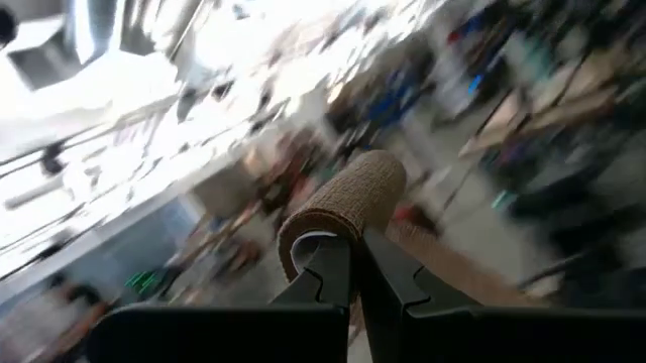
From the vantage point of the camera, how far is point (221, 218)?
13.741 feet

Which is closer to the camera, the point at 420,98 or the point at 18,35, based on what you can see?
the point at 18,35

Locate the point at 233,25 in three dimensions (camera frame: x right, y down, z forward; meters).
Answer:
(-0.931, -1.616, 3.315)

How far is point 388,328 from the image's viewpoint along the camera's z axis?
2.89 inches

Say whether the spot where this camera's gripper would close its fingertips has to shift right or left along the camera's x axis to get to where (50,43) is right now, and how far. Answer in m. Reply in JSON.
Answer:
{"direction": "left", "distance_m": 1.914}

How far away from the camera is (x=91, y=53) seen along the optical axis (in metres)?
2.51

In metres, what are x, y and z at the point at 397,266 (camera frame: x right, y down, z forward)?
(0.016, 0.019, 0.074)

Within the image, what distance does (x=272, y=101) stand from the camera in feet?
14.17

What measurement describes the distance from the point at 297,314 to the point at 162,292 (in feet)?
13.46

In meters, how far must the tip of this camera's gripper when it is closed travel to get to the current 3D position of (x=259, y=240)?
4.27

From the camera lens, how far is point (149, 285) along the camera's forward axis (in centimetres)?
353.8

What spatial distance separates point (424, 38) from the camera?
3823 mm

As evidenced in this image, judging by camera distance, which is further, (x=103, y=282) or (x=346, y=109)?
(x=346, y=109)

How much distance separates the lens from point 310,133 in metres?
4.33

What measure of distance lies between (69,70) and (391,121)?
3146mm

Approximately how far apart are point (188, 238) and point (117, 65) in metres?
2.09

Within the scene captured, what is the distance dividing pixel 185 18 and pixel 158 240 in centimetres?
250.3

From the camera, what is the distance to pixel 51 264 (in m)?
3.40

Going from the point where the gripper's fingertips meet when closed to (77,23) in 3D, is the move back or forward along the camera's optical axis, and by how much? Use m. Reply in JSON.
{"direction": "forward", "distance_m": 2.143}

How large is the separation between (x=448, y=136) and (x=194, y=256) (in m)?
3.28

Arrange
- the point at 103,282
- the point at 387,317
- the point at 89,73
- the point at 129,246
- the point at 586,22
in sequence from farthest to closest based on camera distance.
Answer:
the point at 129,246 > the point at 103,282 > the point at 89,73 > the point at 586,22 > the point at 387,317

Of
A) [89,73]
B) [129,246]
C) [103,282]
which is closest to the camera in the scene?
[89,73]

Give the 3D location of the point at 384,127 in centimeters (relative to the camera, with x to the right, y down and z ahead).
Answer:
(72.2, -69.2, 400.5)

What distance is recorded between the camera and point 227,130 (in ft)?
14.28

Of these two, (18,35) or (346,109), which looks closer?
(18,35)

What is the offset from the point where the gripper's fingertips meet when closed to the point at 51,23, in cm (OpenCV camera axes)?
(-181.5, -108.1, 203.2)

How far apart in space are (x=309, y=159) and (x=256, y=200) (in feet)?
2.89
